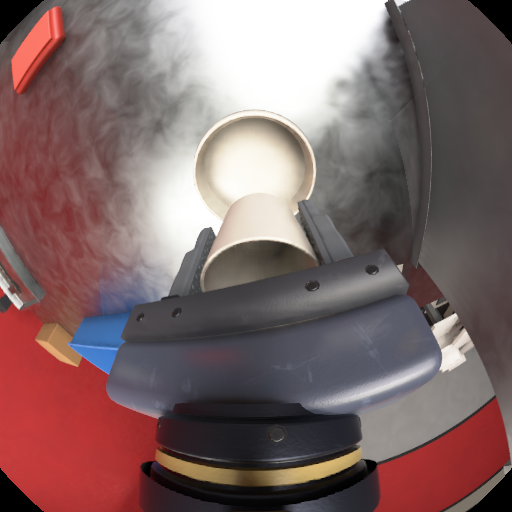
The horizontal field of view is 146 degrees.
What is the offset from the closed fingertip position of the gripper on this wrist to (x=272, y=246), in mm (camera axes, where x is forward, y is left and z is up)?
(20, -14, -16)

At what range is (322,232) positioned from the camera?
0.102 meters

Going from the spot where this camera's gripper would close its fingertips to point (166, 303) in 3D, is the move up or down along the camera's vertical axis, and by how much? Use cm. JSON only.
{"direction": "down", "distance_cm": 4.4}

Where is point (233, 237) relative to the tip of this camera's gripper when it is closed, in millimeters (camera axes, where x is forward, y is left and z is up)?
(-58, 11, -16)

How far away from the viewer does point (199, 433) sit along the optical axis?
0.091 ft

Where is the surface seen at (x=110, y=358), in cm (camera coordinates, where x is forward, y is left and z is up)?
(58.8, 59.2, -41.7)

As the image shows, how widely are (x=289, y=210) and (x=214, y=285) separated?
74 mm

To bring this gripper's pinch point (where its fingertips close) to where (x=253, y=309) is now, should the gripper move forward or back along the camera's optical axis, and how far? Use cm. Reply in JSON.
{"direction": "back", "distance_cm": 9.3}

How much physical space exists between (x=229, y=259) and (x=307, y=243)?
7.4cm

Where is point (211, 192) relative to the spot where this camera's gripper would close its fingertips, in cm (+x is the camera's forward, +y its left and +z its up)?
(12.8, 6.6, 7.0)

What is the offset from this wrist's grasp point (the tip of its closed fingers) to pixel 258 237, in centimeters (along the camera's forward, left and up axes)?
(-6.4, -0.1, -1.6)

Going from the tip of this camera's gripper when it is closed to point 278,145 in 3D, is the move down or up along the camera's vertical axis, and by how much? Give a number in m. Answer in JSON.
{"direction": "up", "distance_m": 0.126}

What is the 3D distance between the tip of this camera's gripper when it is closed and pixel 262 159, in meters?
0.149

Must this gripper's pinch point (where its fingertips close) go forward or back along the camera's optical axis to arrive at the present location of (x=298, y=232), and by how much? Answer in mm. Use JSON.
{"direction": "back", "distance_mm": 47}

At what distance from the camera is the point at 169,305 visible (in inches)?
2.94

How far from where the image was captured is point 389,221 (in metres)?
0.310

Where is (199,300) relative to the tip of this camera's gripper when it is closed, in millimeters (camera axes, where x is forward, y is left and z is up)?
(-82, 22, -41)

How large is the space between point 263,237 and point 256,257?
91 mm

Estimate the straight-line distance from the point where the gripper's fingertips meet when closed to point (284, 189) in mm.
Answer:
153

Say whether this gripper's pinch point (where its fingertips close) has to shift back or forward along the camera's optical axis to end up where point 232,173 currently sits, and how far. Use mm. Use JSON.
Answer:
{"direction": "forward", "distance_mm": 113}
